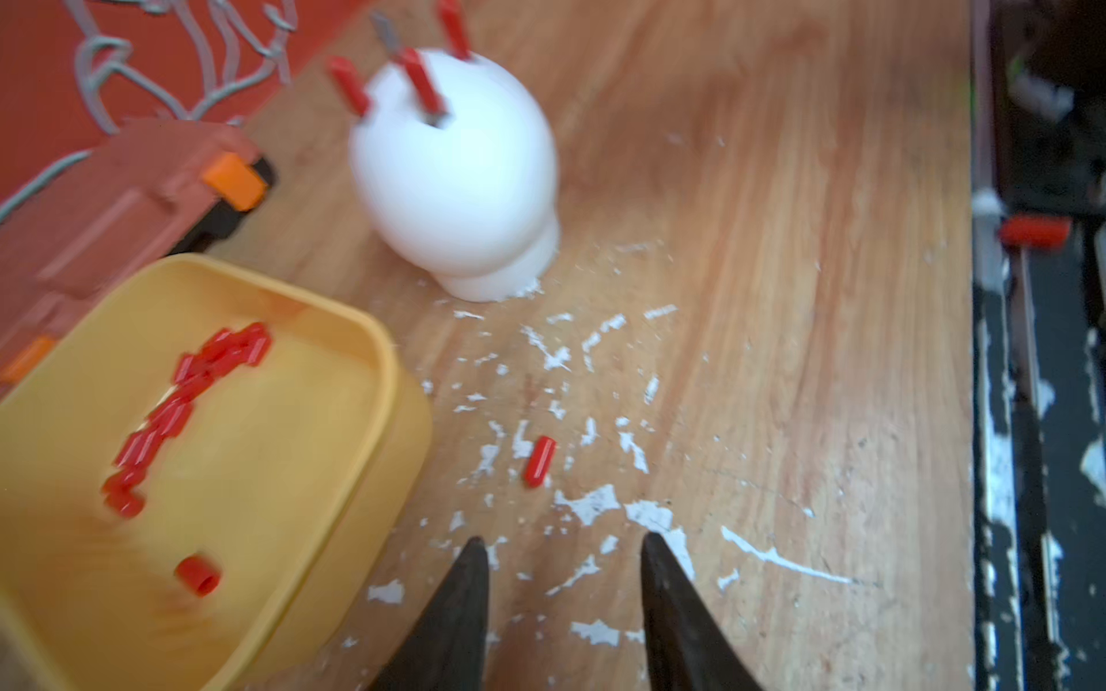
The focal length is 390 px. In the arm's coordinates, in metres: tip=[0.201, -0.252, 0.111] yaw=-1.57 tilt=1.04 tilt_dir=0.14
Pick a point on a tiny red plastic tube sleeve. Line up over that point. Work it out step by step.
Tiny red plastic tube sleeve: at (543, 447)
Where the gripper would land: (609, 570)
Offset right in the picture ≈ -0.032 m
Offset up in the picture ≈ 0.055 m
Picture right, in the arm's axes = (cos(yaw), sin(yaw)) = (cos(-1.57), sin(-1.57)) = (0.001, -1.000)
Picture up, in the arm's axes = (-sin(yaw), cos(yaw)) = (1.000, 0.001)
Move = offset right × picture right + offset up × picture up = -0.032 × (0.001, -1.000) + 0.055 × (1.000, 0.001) = (0.055, 0.032) m
Target = tip + move = (0.201, -0.252) + (0.055, 0.032) = (0.256, -0.220) m
Length of the move = √(0.055² + 0.032²) = 0.064 m
Lined up before moving (within 0.02 m)? 0.064 ≥ 0.02, so no
